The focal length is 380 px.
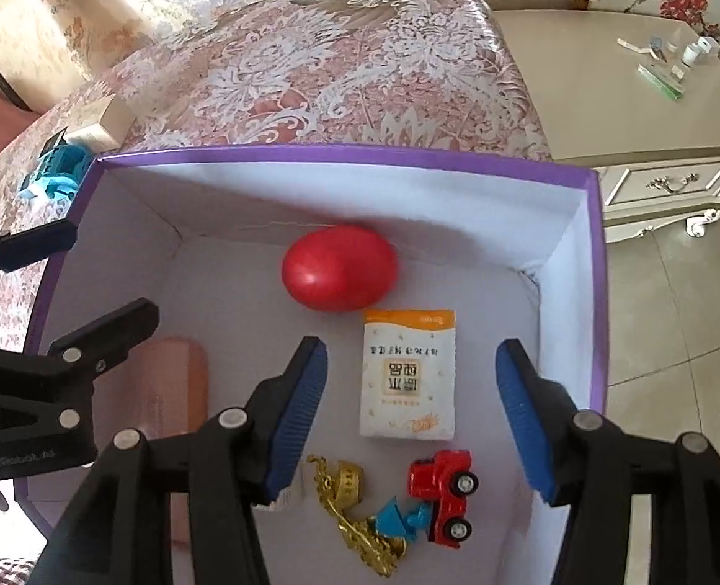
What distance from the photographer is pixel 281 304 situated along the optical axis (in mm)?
260

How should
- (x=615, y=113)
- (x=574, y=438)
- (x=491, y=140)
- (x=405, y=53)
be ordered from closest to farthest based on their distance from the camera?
(x=574, y=438)
(x=491, y=140)
(x=405, y=53)
(x=615, y=113)

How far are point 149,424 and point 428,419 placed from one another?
0.18 metres

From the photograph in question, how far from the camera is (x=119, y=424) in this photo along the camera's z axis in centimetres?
24.5

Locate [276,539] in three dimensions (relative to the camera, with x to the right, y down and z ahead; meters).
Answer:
(-0.060, 0.163, 0.210)

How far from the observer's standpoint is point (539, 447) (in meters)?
0.07

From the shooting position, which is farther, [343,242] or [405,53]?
[405,53]

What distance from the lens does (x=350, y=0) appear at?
1.262ft

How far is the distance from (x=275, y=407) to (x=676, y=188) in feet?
2.89

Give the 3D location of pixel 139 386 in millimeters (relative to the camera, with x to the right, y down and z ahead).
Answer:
(-159, 70, 235)

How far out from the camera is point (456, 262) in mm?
237

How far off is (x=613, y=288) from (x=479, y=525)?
2.964ft

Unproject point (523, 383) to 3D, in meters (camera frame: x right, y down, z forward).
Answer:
(0.041, 0.024, 0.089)

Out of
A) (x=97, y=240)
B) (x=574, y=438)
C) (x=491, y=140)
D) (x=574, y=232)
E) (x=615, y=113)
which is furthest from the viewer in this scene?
(x=615, y=113)

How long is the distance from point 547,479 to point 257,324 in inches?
8.82

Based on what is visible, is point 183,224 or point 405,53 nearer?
point 183,224

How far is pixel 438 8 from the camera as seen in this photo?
344 millimetres

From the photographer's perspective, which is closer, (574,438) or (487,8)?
(574,438)

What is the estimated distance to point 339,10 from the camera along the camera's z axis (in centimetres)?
38.0

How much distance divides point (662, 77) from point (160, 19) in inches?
42.57

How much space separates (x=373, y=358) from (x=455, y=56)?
29.4cm

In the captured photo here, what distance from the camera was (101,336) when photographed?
0.12 metres

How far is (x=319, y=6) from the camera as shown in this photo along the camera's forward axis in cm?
39.5
